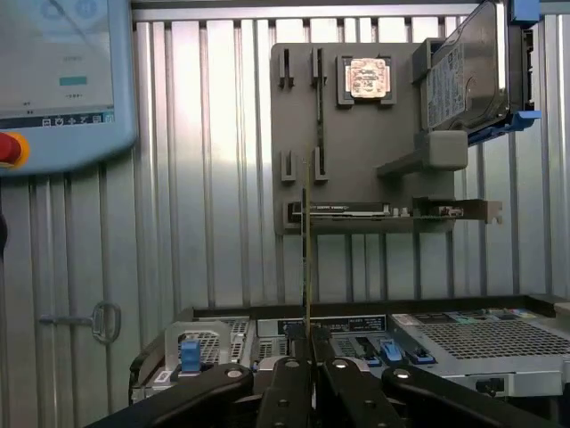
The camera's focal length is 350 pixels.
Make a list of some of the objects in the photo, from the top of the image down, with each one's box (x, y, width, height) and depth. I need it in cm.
- hard drive: [424, 1, 85, 132], 29.8 cm
- computer processor: [347, 58, 43, 41], 38.2 cm

